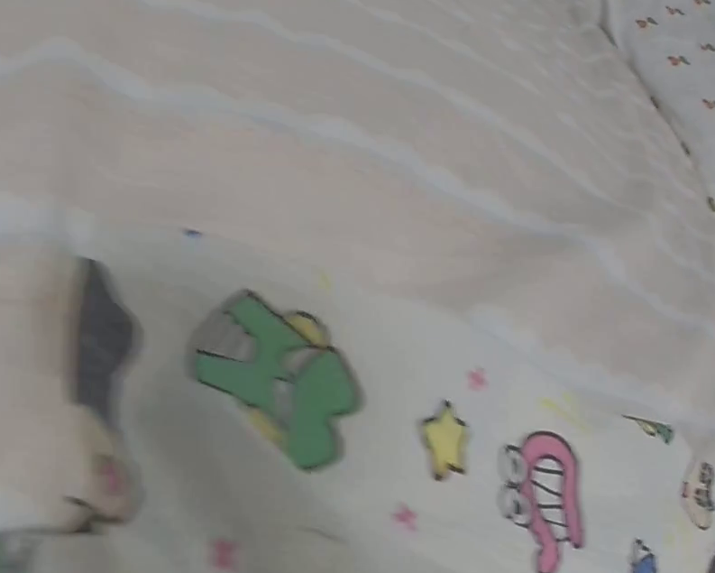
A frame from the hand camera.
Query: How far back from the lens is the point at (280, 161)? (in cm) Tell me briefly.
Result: The point at (280, 161) sits about 16.4 centimeters away.
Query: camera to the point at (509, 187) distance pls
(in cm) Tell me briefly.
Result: Approximately 25.1 centimeters.
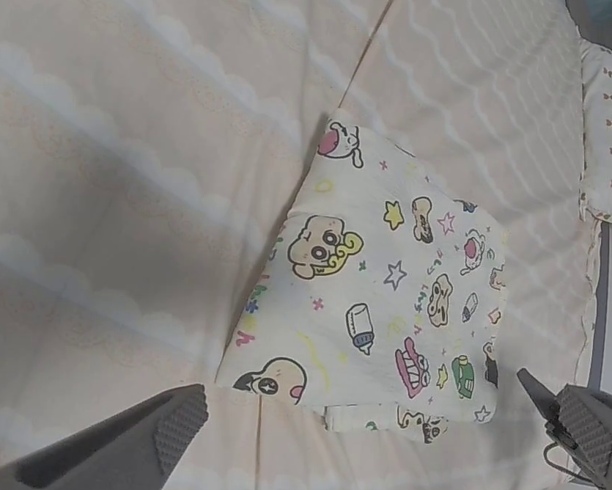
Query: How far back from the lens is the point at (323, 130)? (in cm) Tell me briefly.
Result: The point at (323, 130) sits about 28.4 centimeters away.
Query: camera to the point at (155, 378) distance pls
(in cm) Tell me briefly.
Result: Approximately 21.0 centimeters.
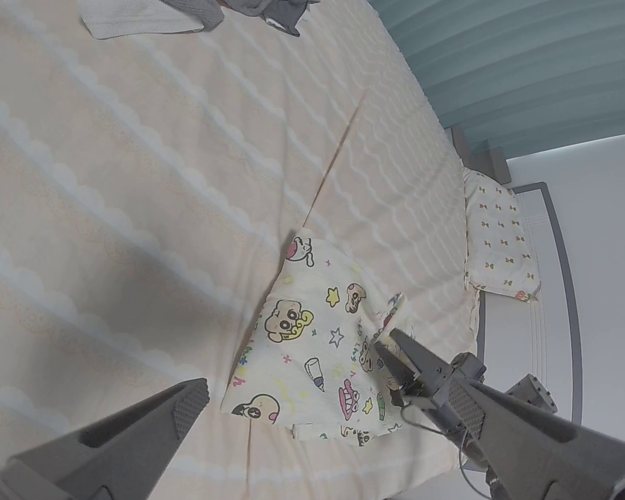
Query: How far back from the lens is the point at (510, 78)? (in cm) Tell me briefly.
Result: The point at (510, 78) sits about 99.1 centimeters away.
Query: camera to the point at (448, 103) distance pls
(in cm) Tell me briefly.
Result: Approximately 126.0 centimeters.
